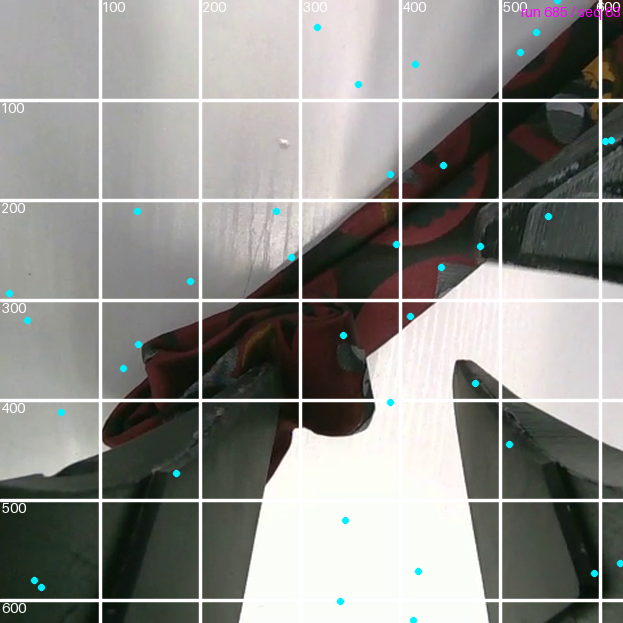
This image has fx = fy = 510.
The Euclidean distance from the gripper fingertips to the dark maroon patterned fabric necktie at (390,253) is 2in.
